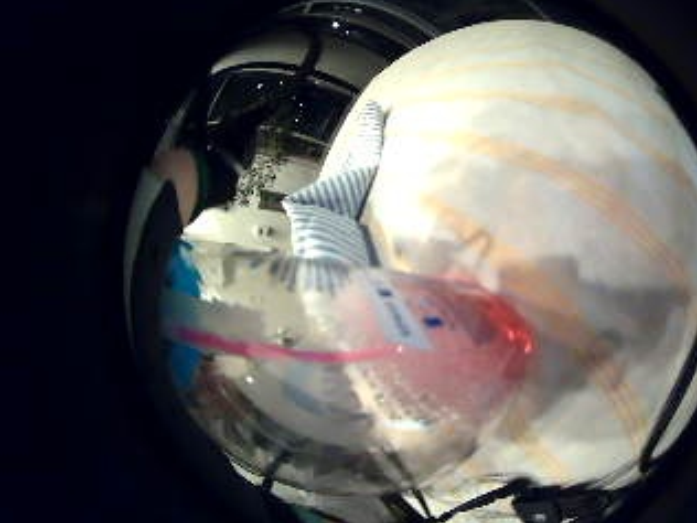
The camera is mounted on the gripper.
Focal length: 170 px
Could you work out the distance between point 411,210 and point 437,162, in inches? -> 2.2
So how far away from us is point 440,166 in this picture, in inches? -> 5.0
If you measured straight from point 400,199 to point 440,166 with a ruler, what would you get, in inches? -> 2.3
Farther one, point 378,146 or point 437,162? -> point 378,146
